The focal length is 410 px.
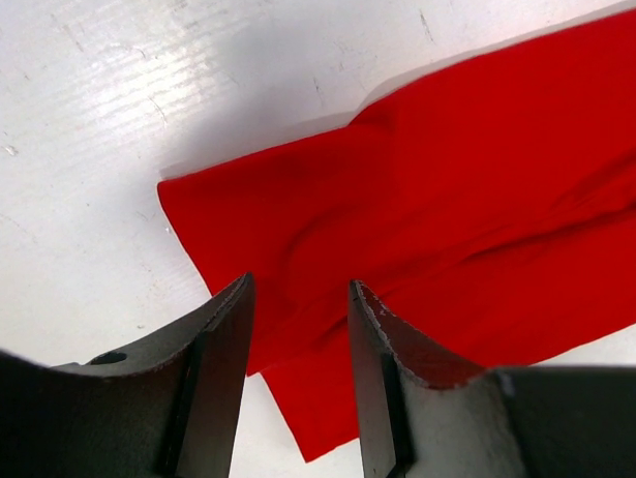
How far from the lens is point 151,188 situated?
0.704ft

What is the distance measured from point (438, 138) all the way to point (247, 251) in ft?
0.41

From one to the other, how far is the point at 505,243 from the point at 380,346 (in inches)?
8.30

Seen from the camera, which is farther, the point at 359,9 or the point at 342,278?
the point at 342,278

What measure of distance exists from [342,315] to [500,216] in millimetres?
117

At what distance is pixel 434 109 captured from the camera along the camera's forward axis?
8.58 inches

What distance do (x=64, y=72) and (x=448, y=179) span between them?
0.672 ft

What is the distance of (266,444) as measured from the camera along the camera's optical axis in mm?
301

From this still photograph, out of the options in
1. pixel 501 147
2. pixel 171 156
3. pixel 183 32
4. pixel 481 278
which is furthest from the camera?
pixel 481 278

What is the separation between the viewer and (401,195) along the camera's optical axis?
9.20 inches

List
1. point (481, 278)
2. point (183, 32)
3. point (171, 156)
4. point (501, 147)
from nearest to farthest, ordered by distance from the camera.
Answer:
point (183, 32) → point (171, 156) → point (501, 147) → point (481, 278)

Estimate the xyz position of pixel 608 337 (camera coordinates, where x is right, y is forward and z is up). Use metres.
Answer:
(0.237, 0.326, -0.080)

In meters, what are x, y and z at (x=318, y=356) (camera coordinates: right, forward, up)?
(0.000, 0.271, -0.079)

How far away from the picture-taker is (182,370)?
0.07 metres

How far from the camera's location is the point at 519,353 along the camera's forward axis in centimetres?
30.6

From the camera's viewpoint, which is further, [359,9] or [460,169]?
[460,169]

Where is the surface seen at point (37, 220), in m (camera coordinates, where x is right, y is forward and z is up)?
(-0.147, 0.210, 0.010)

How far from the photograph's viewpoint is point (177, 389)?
0.230 ft

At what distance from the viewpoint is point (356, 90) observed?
0.704ft

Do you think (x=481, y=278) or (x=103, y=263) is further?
(x=481, y=278)

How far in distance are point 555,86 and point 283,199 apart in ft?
0.55

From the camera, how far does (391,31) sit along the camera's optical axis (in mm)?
206

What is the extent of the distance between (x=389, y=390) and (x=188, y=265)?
18.9cm
